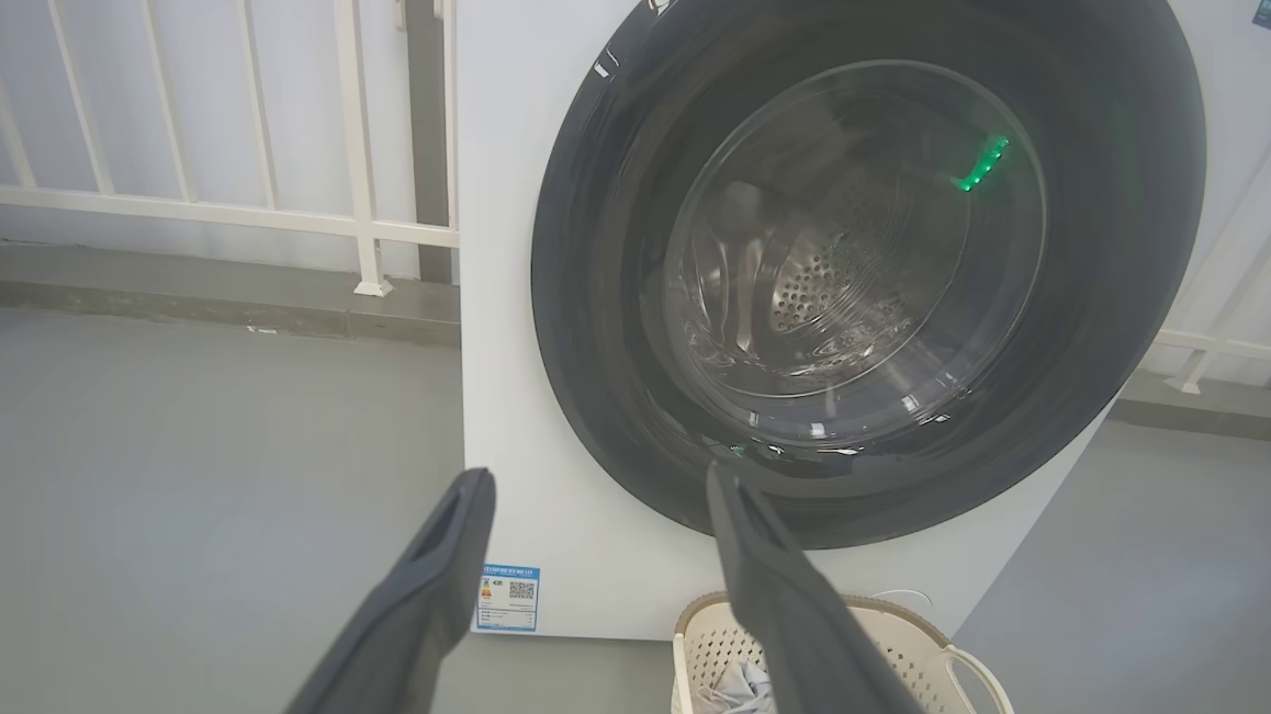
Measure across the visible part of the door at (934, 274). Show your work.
Physical span ≈ 45.7 cm
Edge pixels: (532, 274), (1182, 274)
Apparent span = 1182 - 532 = 650 px
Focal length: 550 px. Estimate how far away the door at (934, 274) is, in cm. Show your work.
Depth = focal length * physical span / apparent span = 550 * 45.7 / 650 = 38.7 cm
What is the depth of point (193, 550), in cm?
67.0
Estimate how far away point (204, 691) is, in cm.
52.1
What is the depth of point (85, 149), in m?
0.993
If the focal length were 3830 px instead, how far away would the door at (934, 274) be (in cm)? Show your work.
Depth = focal length * physical span / apparent span = 3830 * 45.7 / 650 = 269.3 cm
